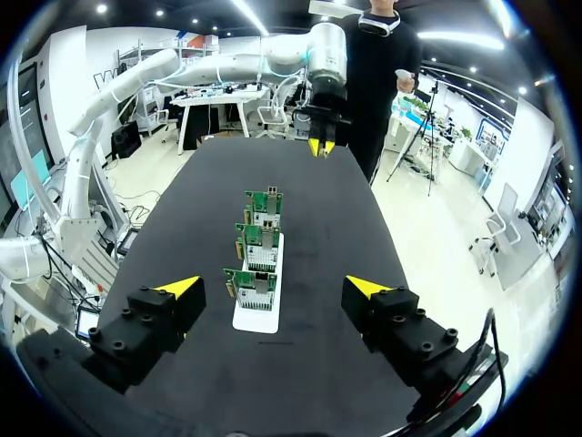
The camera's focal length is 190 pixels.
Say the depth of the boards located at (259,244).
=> Roughly 29cm.
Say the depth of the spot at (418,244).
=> Roughly 142cm.
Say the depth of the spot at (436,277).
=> Roughly 116cm.
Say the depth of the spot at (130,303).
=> Roughly 6cm.
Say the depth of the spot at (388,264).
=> Roughly 39cm.
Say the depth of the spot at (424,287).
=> Roughly 112cm.
